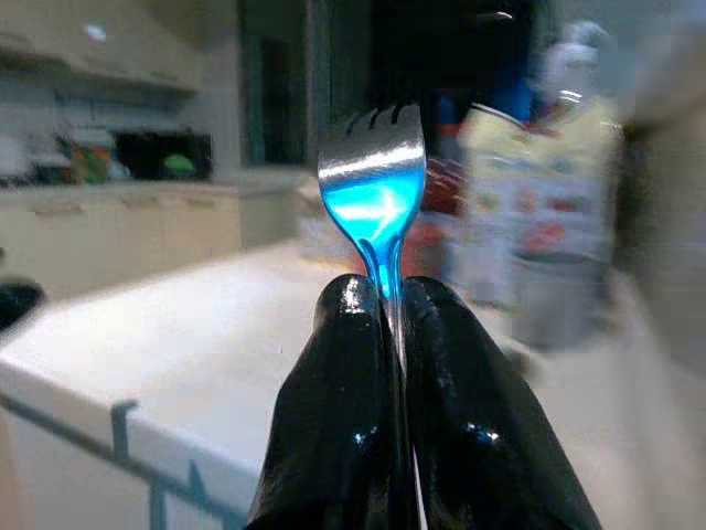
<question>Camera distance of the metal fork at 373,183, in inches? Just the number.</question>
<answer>4.6</answer>
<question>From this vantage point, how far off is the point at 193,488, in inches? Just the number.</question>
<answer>11.7</answer>
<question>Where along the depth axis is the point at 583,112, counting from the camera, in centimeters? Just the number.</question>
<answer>49.2</answer>
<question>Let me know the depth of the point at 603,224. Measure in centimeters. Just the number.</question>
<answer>45.4</answer>
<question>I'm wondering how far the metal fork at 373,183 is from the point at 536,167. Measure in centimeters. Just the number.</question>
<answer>40.7</answer>
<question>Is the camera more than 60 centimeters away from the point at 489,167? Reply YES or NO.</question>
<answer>NO.</answer>
